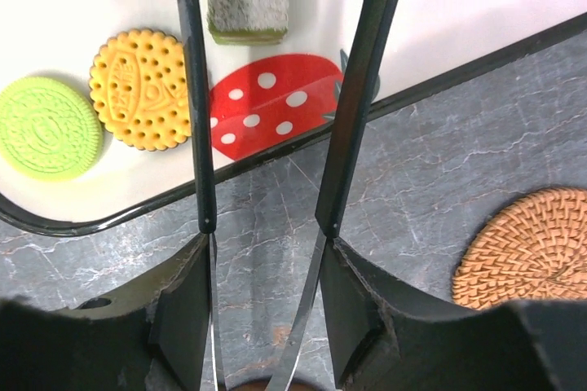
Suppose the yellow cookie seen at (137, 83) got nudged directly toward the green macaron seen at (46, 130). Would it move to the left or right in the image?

Left.

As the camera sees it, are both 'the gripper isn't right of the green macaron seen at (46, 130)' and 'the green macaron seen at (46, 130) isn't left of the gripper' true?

No.

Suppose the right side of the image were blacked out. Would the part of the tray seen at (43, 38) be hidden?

No.

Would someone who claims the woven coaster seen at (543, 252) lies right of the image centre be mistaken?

No.

